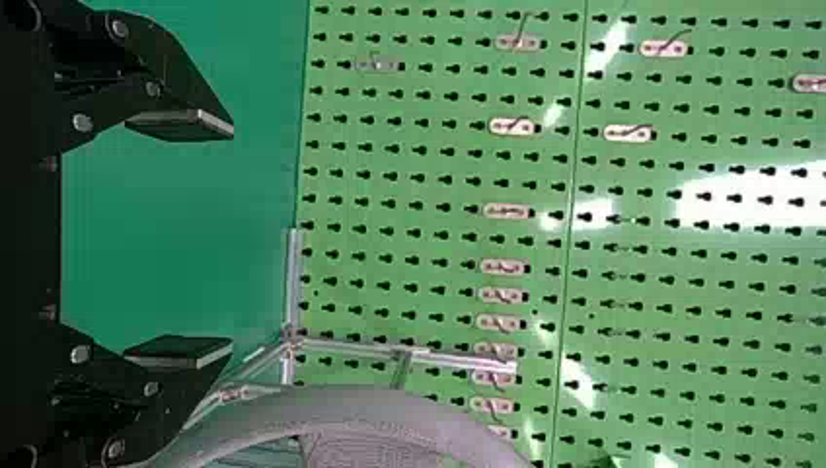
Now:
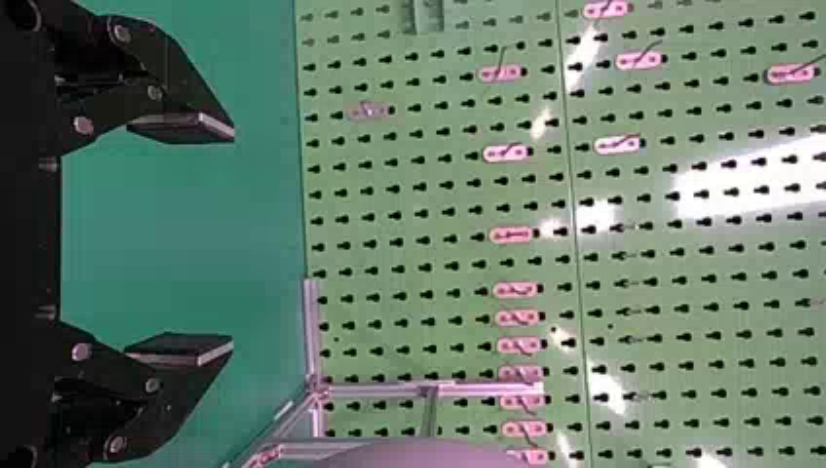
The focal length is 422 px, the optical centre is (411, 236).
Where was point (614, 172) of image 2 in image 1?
[619, 162]
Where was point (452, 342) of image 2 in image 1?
[433, 311]
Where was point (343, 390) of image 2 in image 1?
[317, 345]
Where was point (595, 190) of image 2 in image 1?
[597, 177]
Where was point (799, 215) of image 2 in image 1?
[798, 230]
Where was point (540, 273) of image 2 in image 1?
[529, 254]
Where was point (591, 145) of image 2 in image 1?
[600, 130]
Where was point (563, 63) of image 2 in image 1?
[586, 41]
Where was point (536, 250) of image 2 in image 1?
[529, 230]
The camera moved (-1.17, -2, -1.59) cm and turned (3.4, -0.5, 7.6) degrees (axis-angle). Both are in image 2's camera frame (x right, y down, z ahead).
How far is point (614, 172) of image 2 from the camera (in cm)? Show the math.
Match in image 1: (619, 162)
Lens distortion: small
Without the rotation = (619, 162) rotated by (-3.4, 0.5, -7.6) degrees = (611, 160)
Disparity in y = 160 − 172 = -12 px
Pixels from centre = 160 − 236 = -76 px
Depth = (focal length × move down − pixels from centre × move ahead) ÷ disparity = (422 × (-2) − (-76) × (-1.59)) ÷ (-12) = (-844 − 120.84) ÷ (-12) = -964.84 ÷ (-12) = 80.4 cm
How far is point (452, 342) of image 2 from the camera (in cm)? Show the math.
Match in image 1: (433, 311)
Lens distortion: small
Without the rotation = (433, 311) rotated by (-3.4, 0.5, -7.6) degrees = (449, 333)
Disparity in y = 333 − 342 = -9 px, too small to triangulate
Estimated depth ≈ 81.1 cm
